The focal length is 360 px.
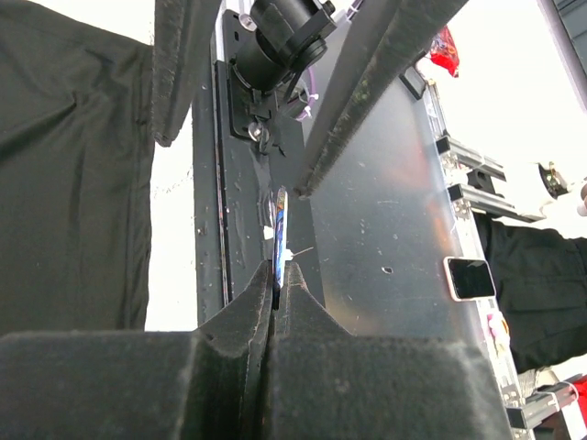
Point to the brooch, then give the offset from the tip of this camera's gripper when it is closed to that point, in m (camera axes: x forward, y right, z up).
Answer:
(281, 225), offset (-0.035, 0.002, 0.019)

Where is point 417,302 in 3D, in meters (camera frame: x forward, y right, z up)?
(0.552, 0.188, -0.121)

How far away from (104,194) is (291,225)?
0.209m

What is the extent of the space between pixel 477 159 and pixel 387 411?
2.954 feet

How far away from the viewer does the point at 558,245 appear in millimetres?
907

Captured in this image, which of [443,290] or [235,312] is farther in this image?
[443,290]

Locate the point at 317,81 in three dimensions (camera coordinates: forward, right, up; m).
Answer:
(0.572, 0.035, 0.229)

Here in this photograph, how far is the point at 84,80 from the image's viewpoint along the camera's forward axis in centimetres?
33.7

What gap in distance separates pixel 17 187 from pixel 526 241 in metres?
1.047

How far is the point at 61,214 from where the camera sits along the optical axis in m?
0.291

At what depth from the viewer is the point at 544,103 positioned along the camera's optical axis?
1153 millimetres

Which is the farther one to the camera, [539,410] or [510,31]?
[510,31]

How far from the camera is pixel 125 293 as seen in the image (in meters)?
0.302

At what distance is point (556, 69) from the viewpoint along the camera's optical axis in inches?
51.02

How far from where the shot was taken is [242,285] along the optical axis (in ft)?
1.241

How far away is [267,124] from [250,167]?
0.236 feet

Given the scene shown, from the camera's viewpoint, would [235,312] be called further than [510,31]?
No

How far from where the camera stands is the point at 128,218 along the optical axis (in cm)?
32.4
